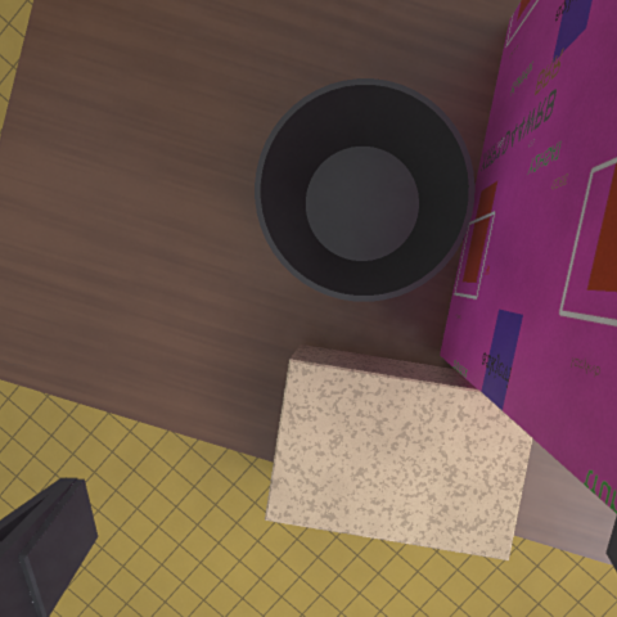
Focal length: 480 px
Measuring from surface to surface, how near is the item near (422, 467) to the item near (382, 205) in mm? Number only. 26
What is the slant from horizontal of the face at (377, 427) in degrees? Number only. 0
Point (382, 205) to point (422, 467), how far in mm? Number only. 112
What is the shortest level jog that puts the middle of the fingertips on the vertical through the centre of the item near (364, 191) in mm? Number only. 82
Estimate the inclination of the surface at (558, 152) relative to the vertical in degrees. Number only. 0
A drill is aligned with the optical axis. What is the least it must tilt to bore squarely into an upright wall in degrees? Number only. 84
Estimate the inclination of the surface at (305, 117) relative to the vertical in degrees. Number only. 22
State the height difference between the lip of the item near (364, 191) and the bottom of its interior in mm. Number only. 32
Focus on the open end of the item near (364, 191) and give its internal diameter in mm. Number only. 80
